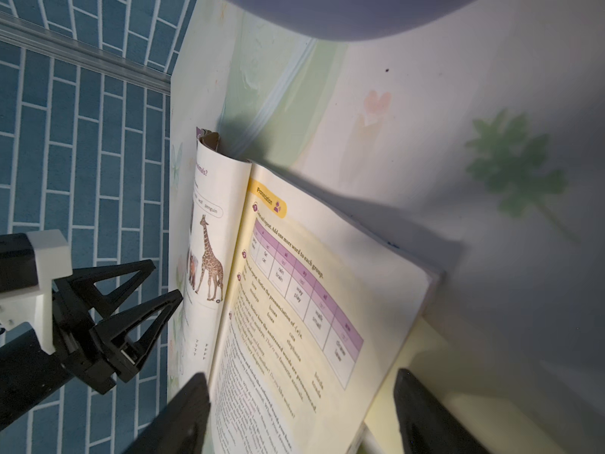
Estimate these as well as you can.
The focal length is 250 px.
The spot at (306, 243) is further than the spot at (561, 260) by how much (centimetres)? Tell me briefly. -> Looks like 7.8 cm.
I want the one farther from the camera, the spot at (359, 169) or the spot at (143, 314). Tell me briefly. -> The spot at (143, 314) is farther.
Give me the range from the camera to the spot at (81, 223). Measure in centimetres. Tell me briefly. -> 49.8 cm from the camera.
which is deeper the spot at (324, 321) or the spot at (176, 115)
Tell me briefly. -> The spot at (176, 115) is the farther one.
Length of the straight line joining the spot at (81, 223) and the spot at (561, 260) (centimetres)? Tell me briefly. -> I'd say 67.2 cm.
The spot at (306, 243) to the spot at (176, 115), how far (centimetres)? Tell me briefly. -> My estimate is 49.4 cm.
